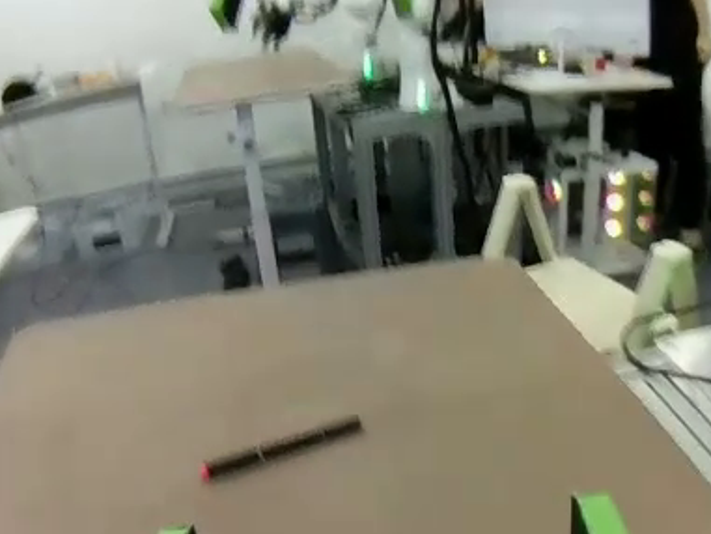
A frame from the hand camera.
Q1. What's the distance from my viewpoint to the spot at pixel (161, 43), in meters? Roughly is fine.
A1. 3.8

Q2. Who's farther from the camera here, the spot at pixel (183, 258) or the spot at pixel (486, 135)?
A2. spot at pixel (183, 258)

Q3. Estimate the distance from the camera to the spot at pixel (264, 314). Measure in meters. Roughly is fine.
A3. 0.7

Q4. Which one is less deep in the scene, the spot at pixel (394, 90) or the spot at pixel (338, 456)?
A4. spot at pixel (338, 456)

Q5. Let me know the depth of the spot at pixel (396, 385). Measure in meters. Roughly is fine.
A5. 0.6

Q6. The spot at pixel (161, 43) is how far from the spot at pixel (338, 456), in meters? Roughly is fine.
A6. 3.8

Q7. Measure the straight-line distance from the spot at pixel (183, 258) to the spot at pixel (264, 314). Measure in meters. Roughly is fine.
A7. 2.7

